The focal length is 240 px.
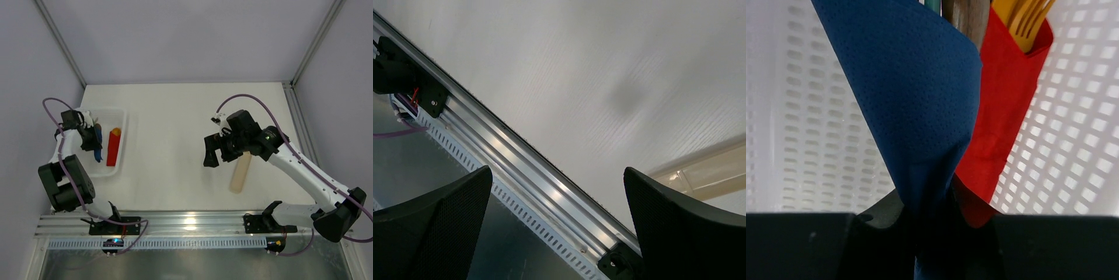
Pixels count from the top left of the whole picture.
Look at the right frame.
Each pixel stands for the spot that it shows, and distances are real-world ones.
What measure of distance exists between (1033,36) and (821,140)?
0.604ft

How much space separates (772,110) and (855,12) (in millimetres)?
157

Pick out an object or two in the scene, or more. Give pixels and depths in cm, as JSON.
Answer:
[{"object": "basket", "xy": [795, 116], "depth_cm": 18.9}, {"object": "red napkin roll", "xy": [1003, 103], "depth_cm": 18.0}, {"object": "paper napkin", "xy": [917, 103], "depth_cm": 7.8}, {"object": "utensils", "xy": [967, 11], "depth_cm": 8.3}]

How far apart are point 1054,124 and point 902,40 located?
0.14 m

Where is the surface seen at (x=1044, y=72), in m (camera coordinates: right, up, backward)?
(0.084, 0.051, -0.178)

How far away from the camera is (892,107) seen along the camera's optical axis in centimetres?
7.7

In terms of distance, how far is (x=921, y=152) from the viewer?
84mm

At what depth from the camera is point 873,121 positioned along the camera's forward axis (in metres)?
0.08

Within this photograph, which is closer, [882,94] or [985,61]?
[882,94]

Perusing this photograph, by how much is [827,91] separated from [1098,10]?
193mm

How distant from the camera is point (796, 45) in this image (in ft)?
0.56

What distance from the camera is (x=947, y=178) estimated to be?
0.09m

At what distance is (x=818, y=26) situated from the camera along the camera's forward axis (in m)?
0.17

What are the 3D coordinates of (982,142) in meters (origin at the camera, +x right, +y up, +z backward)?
(0.040, -0.001, -0.191)

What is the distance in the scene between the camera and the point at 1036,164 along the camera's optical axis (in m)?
0.18

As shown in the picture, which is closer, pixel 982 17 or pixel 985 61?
pixel 982 17

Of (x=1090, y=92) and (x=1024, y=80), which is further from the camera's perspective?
(x=1024, y=80)

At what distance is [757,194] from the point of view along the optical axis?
0.681 ft
